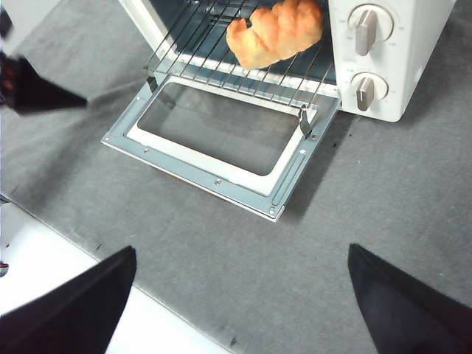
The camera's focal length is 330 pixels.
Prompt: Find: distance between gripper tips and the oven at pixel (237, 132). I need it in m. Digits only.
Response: 0.348

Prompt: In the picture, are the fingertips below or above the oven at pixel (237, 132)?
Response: below

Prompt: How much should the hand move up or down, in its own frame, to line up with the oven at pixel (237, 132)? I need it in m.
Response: down 0.038

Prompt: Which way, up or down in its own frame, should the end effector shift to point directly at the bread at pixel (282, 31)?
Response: up

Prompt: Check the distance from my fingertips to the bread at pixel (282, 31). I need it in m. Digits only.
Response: 0.290

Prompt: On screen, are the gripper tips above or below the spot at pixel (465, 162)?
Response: below

